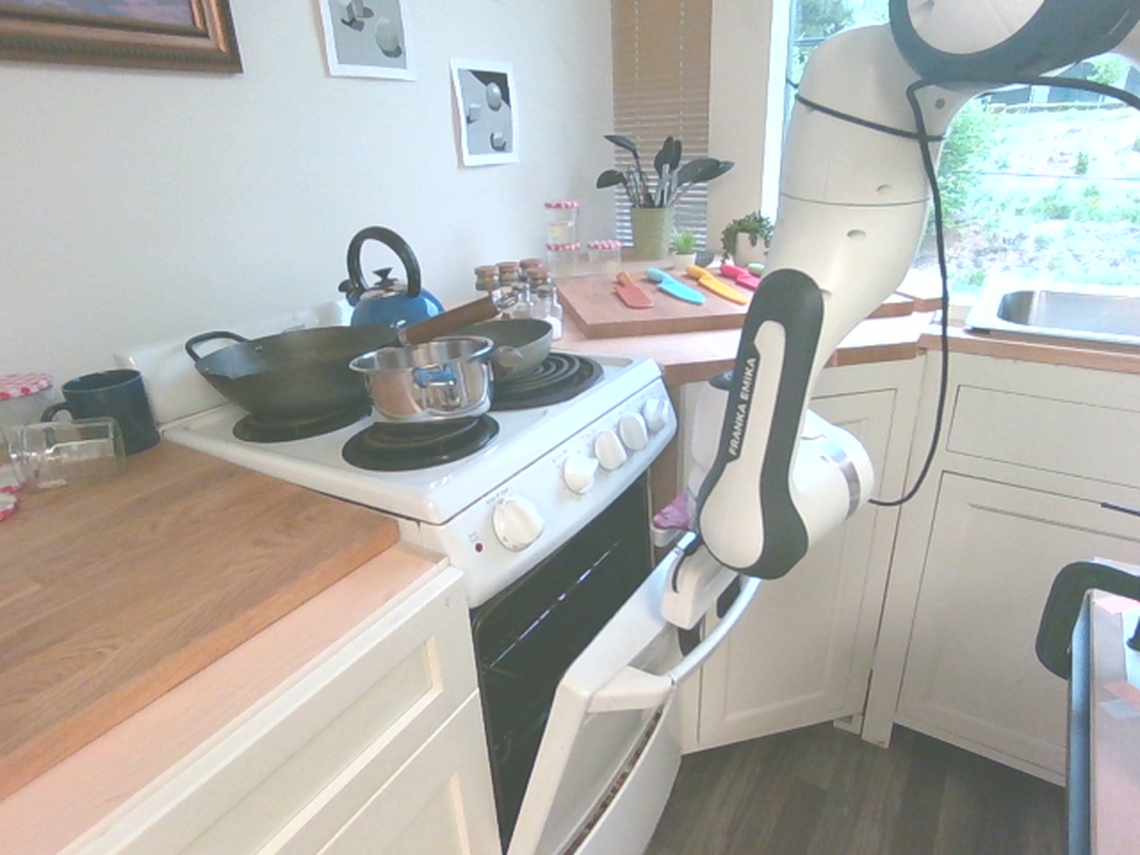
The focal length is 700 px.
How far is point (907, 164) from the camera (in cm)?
47.6
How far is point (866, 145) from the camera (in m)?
0.474
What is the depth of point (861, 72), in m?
0.463
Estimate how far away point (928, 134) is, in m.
0.473
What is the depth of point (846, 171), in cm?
48.5
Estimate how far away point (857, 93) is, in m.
0.467
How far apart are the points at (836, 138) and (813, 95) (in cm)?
3.8
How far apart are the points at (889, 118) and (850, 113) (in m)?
0.025
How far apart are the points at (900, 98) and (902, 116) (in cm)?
1.1
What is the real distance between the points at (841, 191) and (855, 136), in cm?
3.6
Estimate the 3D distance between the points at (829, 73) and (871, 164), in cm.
6.9
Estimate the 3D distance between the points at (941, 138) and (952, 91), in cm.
3.1
